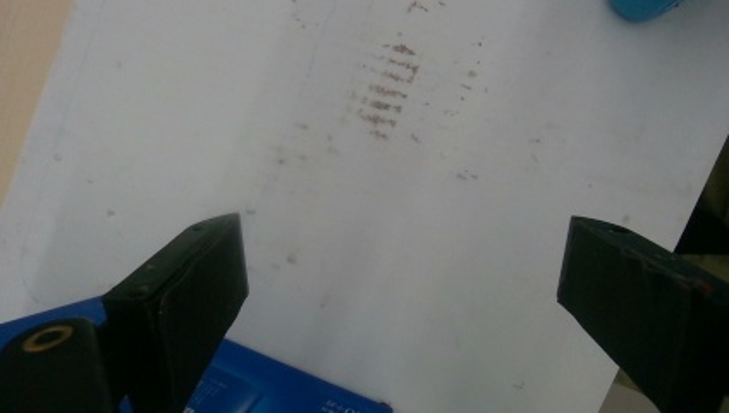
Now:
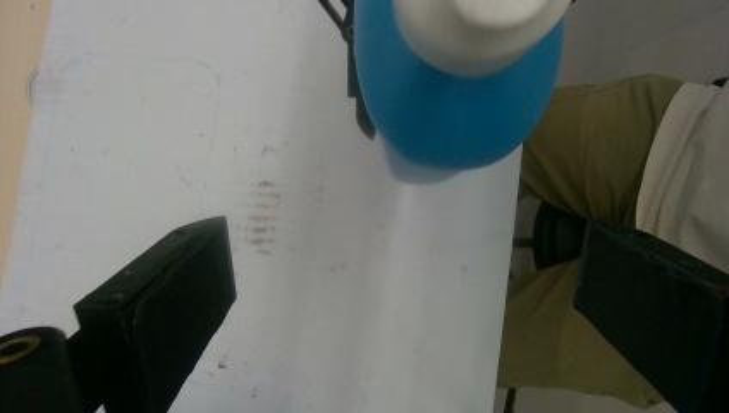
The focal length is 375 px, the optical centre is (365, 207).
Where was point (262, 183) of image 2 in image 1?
[399, 47]
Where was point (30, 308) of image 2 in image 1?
[69, 131]
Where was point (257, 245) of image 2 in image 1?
[373, 123]
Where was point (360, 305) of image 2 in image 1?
[483, 230]
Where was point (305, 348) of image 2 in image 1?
[400, 264]
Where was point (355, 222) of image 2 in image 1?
[505, 127]
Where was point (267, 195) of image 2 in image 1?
[401, 64]
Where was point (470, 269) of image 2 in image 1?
[632, 222]
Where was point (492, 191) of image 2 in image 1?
[692, 134]
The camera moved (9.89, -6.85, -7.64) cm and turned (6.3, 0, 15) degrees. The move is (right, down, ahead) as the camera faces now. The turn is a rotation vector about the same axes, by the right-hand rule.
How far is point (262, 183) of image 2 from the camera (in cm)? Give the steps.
Match in image 1: (399, 47)
Lens distortion: small
With the camera's turn undone = (399, 47) rotated by (-6.3, 0, -15) degrees = (362, 90)
Shift in x = 362 - 262 = 100 px
Pixels from centre = 362 - 365 = -3 px
Depth = (focal length * move right - pixels from centre * move ahead) / shift = (375 * 9.89 - (-3) * (-7.64)) / 100 = (3708.75 - 22.92) / 100 = 3685.83 / 100 = 36.9 cm
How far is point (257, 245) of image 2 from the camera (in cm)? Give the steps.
Match in image 1: (373, 123)
Lens distortion: small
With the camera's turn undone = (373, 123) rotated by (-6.3, 0, -15) degrees = (357, 166)
Shift in x = 357 - 257 = 100 px
Pixels from centre = 357 - 365 = -8 px
Depth = (focal length * move right - pixels from centre * move ahead) / shift = (375 * 9.89 - (-8) * (-7.64)) / 100 = (3708.75 - 61.12) / 100 = 3647.63 / 100 = 36.5 cm
